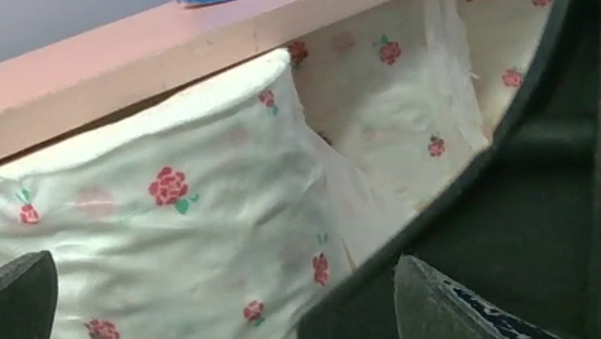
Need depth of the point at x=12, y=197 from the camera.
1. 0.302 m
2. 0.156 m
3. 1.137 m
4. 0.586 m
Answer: 2. 0.156 m
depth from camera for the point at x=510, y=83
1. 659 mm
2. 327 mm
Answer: 2. 327 mm
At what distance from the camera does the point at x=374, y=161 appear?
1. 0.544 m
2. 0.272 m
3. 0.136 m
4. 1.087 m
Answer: 2. 0.272 m
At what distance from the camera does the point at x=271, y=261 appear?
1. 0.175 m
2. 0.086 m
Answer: 1. 0.175 m
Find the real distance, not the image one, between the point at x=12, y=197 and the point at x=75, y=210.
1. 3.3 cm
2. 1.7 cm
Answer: 2. 1.7 cm
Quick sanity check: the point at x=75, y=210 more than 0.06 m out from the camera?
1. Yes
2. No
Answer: 1. Yes
